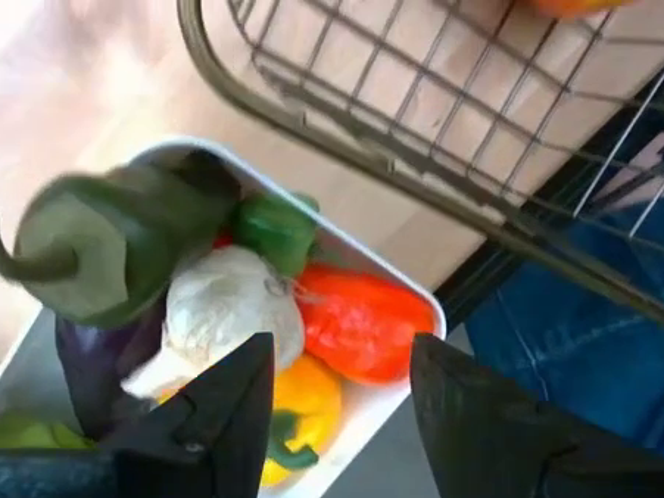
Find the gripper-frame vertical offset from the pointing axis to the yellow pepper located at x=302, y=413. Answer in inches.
The up/down offset of the yellow pepper located at x=302, y=413 from the tool axis, in the end effector's frame, is 2.6 in down.
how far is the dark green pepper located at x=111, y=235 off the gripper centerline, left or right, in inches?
The left/right displacement of the dark green pepper located at x=111, y=235 relative to the tool tip is 1.8 in left.
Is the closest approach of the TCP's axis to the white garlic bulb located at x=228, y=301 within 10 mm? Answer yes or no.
no
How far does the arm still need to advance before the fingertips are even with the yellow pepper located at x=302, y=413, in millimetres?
The approach-axis offset between the TCP and the yellow pepper located at x=302, y=413 is 67 mm.
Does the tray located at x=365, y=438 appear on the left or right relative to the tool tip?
Compared with the jaws, the tray located at x=365, y=438 is off to the right.
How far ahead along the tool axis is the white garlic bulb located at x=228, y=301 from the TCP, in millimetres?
Only counting the approach direction, the white garlic bulb located at x=228, y=301 is forward of the fingertip plane by 38 mm.
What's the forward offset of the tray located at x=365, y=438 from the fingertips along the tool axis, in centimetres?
Ignoring sideways offset, the tray located at x=365, y=438 is ahead of the fingertips along the approach axis by 6.7 cm.
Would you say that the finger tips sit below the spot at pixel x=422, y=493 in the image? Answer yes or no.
No.
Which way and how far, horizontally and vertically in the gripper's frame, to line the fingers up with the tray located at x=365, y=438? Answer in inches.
In the tool frame, pointing the fingers straight at the tray located at x=365, y=438 calls for a shift of 0.9 in right and 3.1 in down.
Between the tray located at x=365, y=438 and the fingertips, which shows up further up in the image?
The fingertips are further up in the image.
